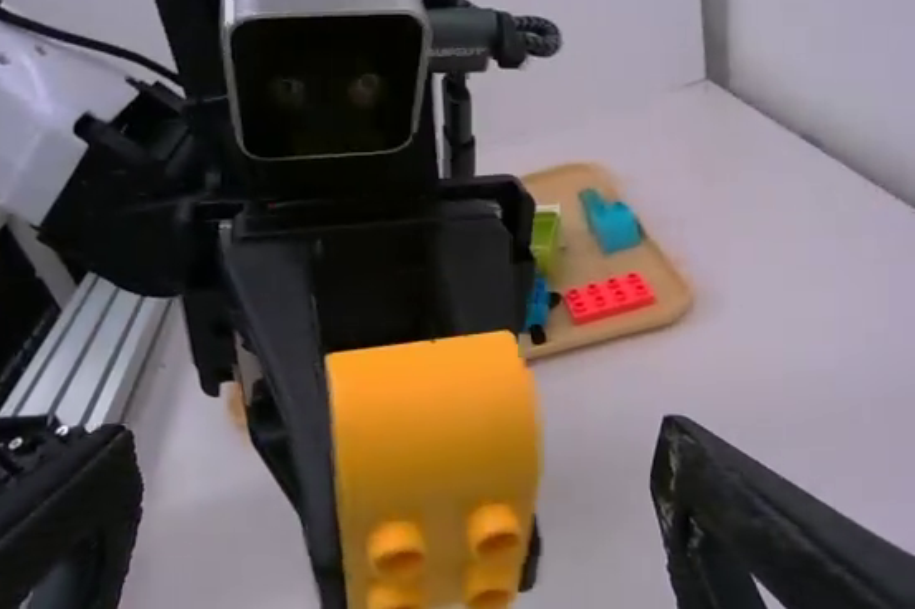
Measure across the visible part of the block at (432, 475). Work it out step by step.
Real span ≈ 3.1 cm
Opposite edges: (337, 483), (541, 467)
Span in the image = √((541 − 337)² + (483 − 467)²) = 205 px
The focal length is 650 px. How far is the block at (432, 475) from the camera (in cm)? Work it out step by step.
Depth = focal length × real span / span in the image = 650 × 3.1 / 205 = 9.8 cm
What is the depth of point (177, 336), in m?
0.66
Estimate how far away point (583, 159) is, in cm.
73.0
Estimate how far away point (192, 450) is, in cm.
51.4
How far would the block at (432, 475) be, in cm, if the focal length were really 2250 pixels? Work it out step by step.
Depth = focal length × real span / span in the image = 2250 × 3.1 / 205 = 34.0 cm
